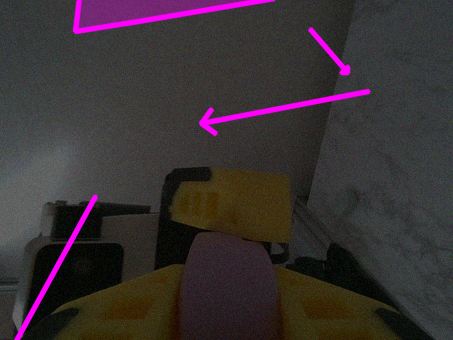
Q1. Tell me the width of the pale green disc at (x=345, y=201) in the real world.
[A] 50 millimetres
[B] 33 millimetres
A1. A

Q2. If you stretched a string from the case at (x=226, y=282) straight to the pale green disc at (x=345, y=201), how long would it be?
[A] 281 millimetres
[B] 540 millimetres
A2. B

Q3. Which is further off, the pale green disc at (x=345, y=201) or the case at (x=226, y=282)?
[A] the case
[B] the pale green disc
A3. B

